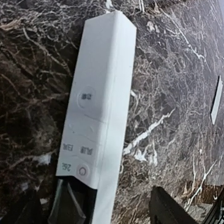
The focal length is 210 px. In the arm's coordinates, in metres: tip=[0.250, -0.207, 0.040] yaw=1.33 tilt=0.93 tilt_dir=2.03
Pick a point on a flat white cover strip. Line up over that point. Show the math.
Flat white cover strip: pixel (216, 100)
Spot straight below the gripper: (93, 198)
Offset right in the image ≈ 0.402 m
Offset up in the image ≈ 0.061 m
Image right, in the arm's axes = (cos(yaw), sin(yaw)) = (cos(1.33), sin(1.33)) = (0.238, 0.971)
Image up, in the arm's axes = (-sin(yaw), cos(yaw)) = (-0.971, 0.238)
Move = offset right · image right + offset up · image up = 0.402 · (0.238, 0.971) + 0.061 · (-0.971, 0.238) = (0.036, 0.405) m
New position = tip + move = (0.250, -0.207) + (0.036, 0.405) = (0.286, 0.198) m
Length of the move = √(0.036² + 0.405²) = 0.407 m
Lined up before the move (within 0.02 m)? 0.407 ≥ 0.02, so no
